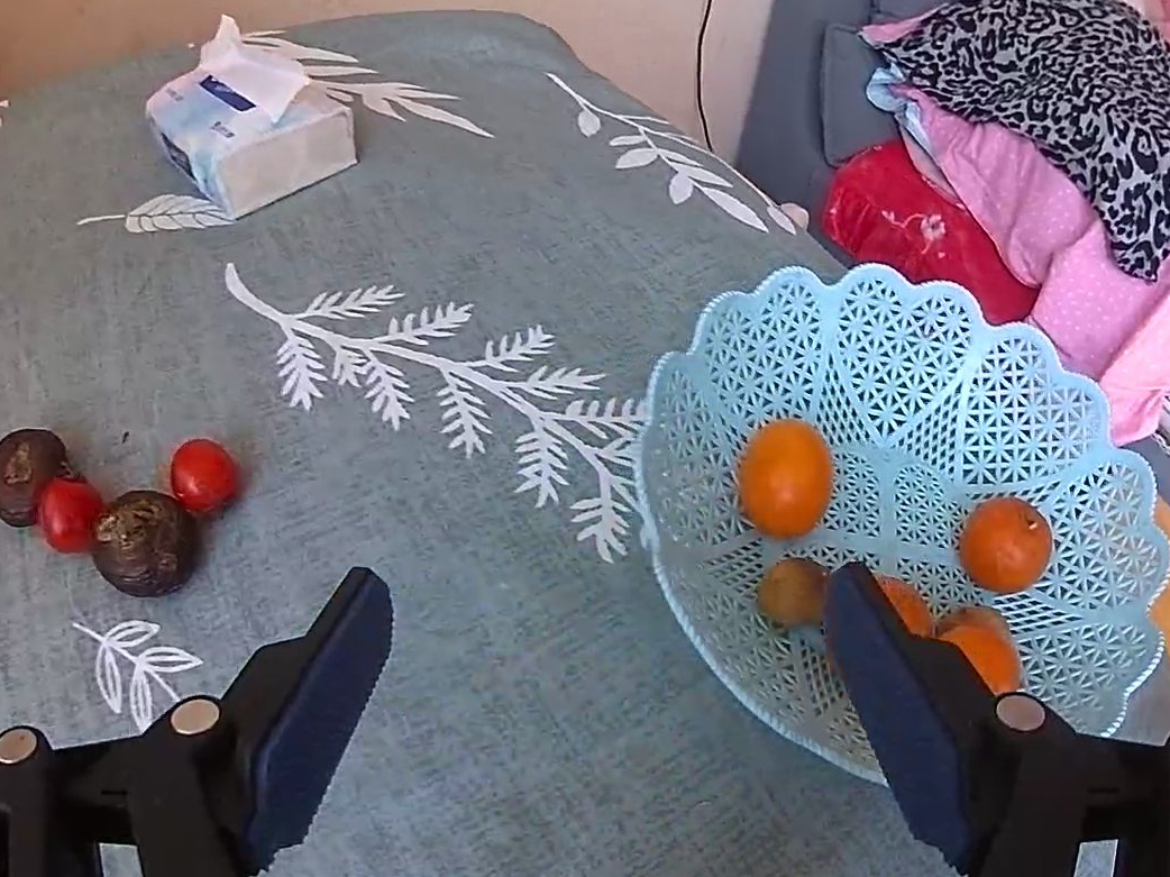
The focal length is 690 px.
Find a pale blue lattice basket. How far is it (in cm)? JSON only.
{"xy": [935, 412], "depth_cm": 28.9}
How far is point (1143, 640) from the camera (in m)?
0.175
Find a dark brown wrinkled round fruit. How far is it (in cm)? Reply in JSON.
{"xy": [143, 549], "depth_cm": 18.9}
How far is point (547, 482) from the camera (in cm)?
26.0
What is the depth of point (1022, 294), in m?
1.132
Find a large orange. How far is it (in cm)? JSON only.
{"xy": [785, 467], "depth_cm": 23.8}
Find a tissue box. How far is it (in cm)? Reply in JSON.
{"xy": [249, 128], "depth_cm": 31.6}
